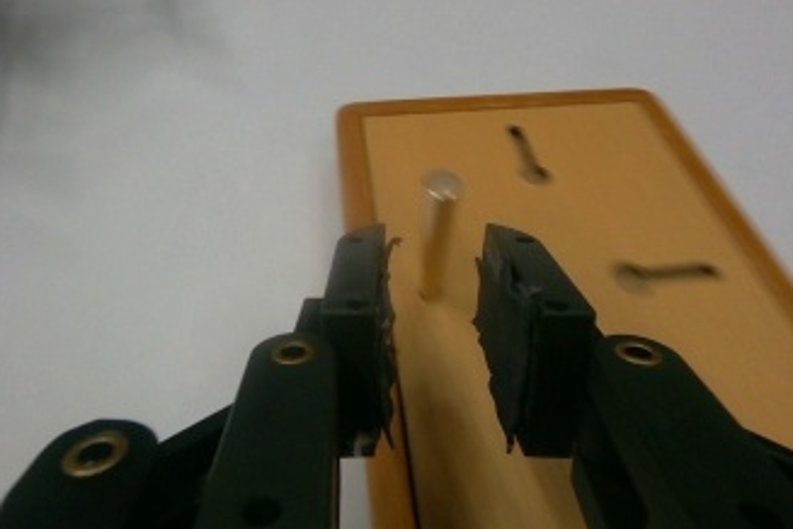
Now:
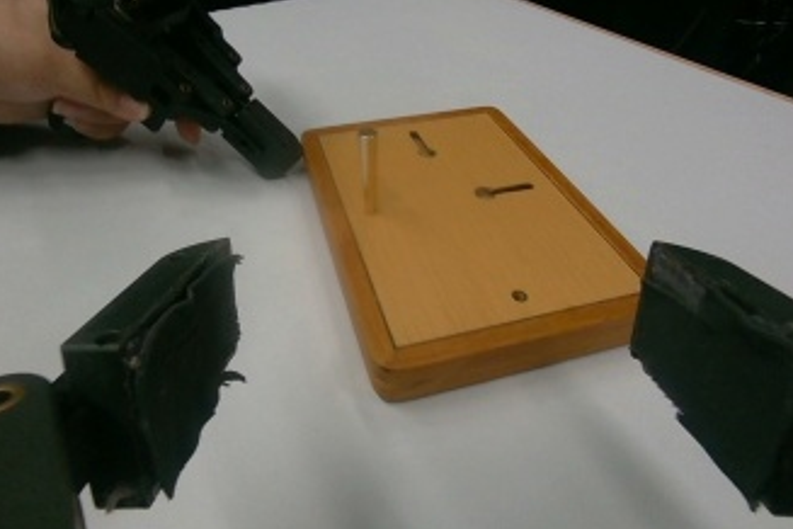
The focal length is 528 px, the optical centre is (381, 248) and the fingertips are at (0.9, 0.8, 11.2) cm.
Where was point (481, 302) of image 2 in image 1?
out of view
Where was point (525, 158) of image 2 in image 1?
[701, 206]
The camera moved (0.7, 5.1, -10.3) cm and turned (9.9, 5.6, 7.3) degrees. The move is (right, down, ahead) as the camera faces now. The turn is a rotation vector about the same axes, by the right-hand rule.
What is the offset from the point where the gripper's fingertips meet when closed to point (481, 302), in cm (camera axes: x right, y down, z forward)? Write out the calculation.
In image 1: out of view, so can't triangulate
Depth ≈ 19.7 cm
Right of the camera = (x - centre x) * depth / focal length = (481 - 381) * 19.7 / 528 = 3.7 cm
Down from the camera = (y - centre y) * depth / focal length = (302 - 248) * 19.7 / 528 = 2.0 cm
Offset = (right, down, depth) - fingertips = (3.7, 2.0, 19.7) - (0.9, 0.8, 11.2) = (2.8, 1.2, 8.5) cm
If I closed now, would that point be between the fingertips? no
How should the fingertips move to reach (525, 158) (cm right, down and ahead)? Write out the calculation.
In image 1: (701, 206)
Lens distortion: small
Corrected for the turn = (701, 206) rotated by (-9.9, -5.6, -7.3) degrees = (631, 262)
Shift in x = 631 - 525 = 106 px
Pixels from centre = 631 - 381 = 250 px
Depth = (focal length * move right - pixels from centre * move ahead) / shift = (528 * 0.7 - 250 * (-10.3)) / 106 = (369.6 - (-2575)) / 106 = 2944.6 / 106 = 27.8 cm
Right of the camera = (x - centre x) * depth / focal length = (525 - 381) * 27.8 / 528 = 7.6 cm
Down from the camera = (y - centre y) * depth / focal length = (158 - 248) * 27.8 / 528 = -4.7 cm
Offset = (right, down, depth) - fingertips = (7.6, -4.7, 27.8) - (0.9, 0.8, 11.2) = (6.7, -5.5, 16.6) cm
If I closed now, would that point be between the fingertips? no
